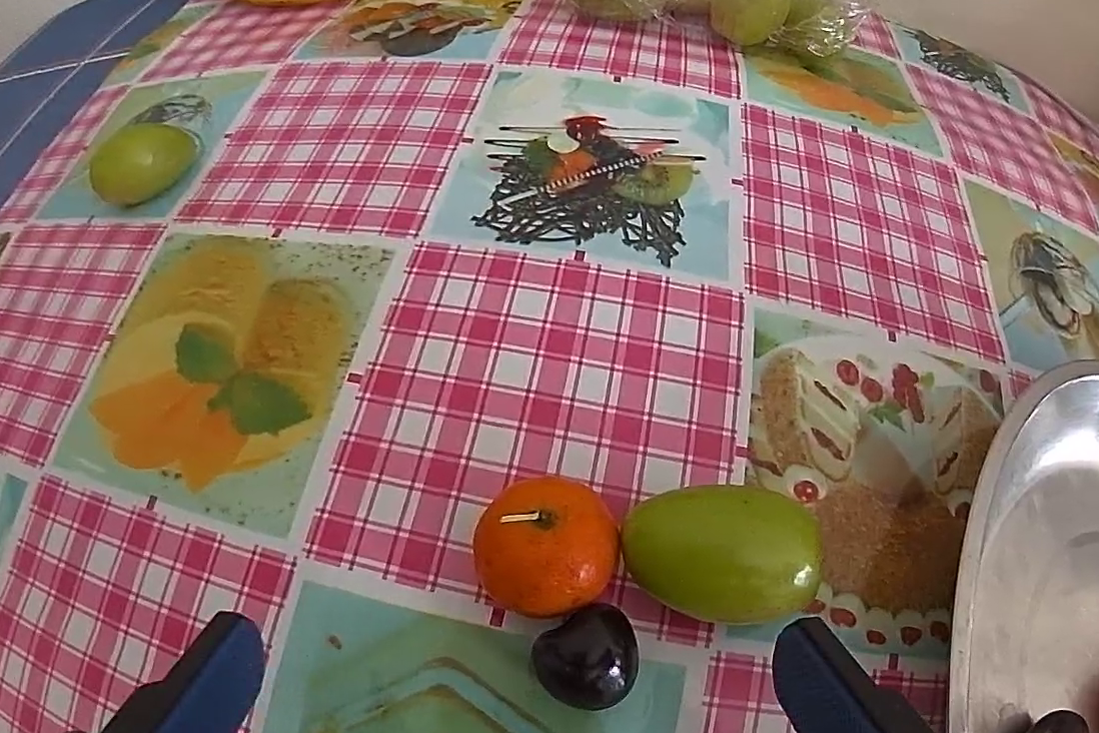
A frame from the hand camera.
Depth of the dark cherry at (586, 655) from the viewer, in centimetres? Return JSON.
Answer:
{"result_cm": 14.1}
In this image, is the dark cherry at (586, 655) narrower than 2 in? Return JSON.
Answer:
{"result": true}
